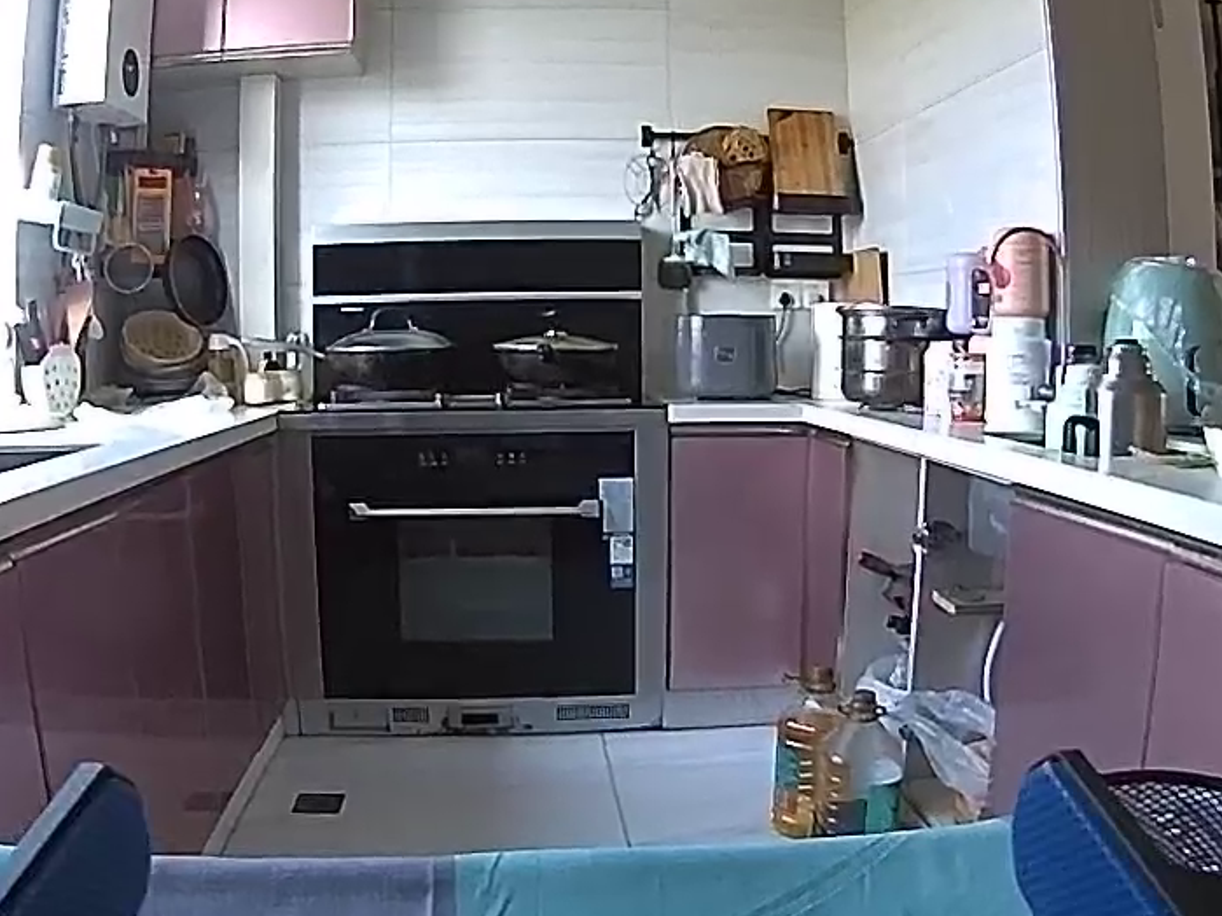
Prompt: How wide does the oven @ (478, 553) measure?
[A] 0.85 metres [B] 0.49 metres
Response: A

